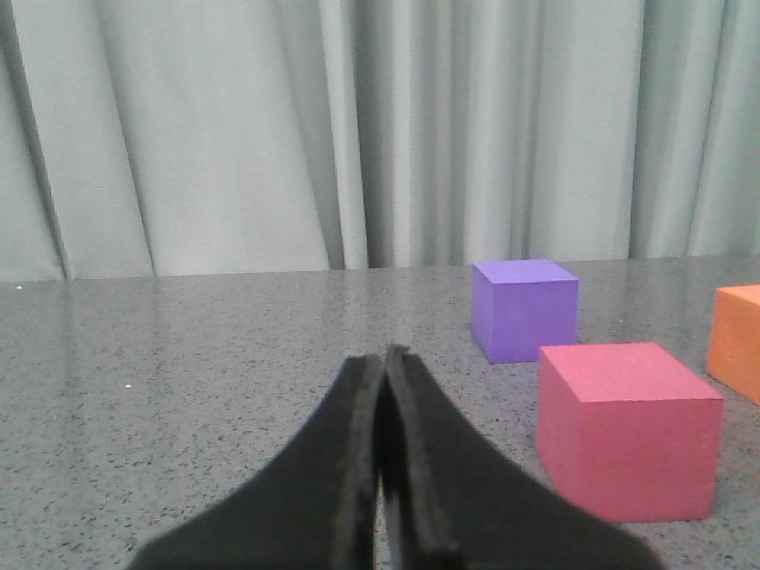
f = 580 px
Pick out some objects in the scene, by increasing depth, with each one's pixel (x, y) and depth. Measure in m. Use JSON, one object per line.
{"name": "red cube", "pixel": [627, 432], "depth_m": 0.244}
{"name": "orange cube", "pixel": [734, 347], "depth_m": 0.366}
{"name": "purple cube", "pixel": [519, 308], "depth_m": 0.406}
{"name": "white curtain", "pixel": [138, 137], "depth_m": 0.634}

